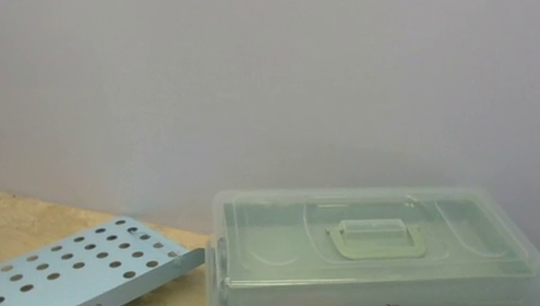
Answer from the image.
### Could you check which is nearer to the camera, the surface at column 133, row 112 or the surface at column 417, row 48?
the surface at column 417, row 48

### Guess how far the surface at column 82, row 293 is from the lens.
around 0.672 metres

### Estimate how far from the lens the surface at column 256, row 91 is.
around 0.740 metres

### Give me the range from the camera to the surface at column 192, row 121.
around 0.791 metres

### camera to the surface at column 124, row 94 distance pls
around 0.796 metres

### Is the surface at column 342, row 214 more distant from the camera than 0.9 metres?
nope

